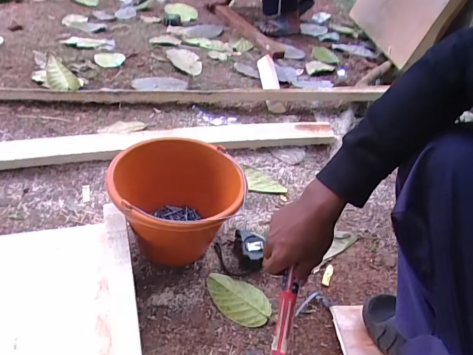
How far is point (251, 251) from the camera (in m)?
0.730
